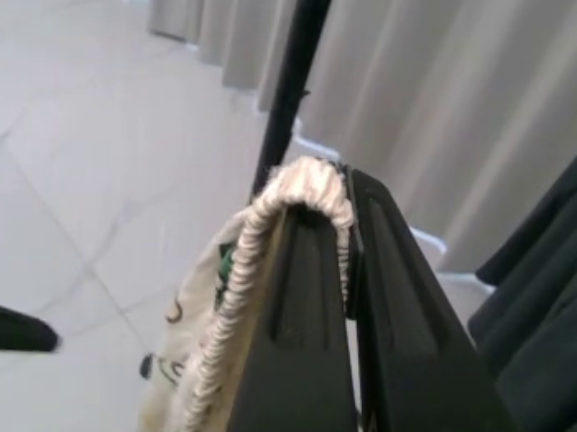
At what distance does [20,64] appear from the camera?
64.07 inches

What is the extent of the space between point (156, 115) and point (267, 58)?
0.387 meters

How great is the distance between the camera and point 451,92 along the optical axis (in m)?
1.267

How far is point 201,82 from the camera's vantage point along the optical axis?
1.790 meters

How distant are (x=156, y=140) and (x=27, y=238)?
48.0 centimetres

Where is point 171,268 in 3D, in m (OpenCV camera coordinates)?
(-0.267, 0.119, 1.226)

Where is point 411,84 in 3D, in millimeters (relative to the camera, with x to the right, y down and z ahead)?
(312, -334, 1344)

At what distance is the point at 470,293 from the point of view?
1.388 m

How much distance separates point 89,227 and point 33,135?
1.210 feet

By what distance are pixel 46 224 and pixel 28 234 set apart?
0.046 meters

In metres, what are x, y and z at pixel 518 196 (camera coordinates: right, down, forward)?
(0.536, -0.047, 1.236)

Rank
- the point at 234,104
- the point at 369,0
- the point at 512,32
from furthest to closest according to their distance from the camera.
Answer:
the point at 234,104, the point at 369,0, the point at 512,32

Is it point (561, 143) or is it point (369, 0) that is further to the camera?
point (369, 0)

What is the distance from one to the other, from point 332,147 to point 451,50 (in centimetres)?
49.6

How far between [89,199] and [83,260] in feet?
0.631

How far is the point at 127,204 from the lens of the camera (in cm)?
133.4

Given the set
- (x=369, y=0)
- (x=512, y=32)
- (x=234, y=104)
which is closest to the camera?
(x=512, y=32)

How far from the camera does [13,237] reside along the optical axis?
3.885ft

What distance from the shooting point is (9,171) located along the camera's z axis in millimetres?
1316

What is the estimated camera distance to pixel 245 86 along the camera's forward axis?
70.40 inches

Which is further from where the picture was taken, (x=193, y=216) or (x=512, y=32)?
(x=193, y=216)

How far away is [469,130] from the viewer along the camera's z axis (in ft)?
4.163

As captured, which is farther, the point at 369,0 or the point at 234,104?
the point at 234,104
